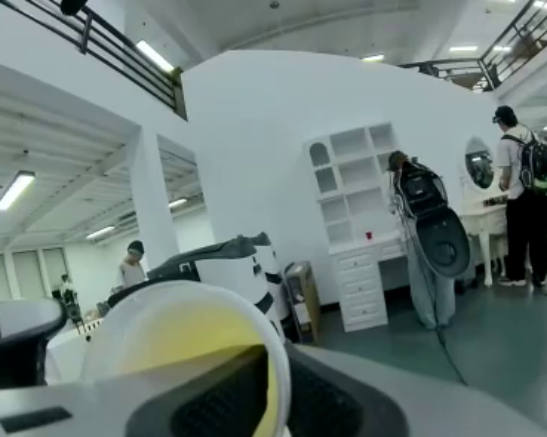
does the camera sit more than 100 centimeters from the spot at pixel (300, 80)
Yep
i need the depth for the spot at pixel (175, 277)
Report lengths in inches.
43.3 inches
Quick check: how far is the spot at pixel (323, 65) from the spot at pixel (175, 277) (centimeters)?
275.2 centimeters
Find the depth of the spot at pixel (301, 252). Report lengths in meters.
2.421 meters
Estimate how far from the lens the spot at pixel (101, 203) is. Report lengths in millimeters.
3830 millimeters
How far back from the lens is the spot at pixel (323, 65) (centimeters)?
239.1 centimeters
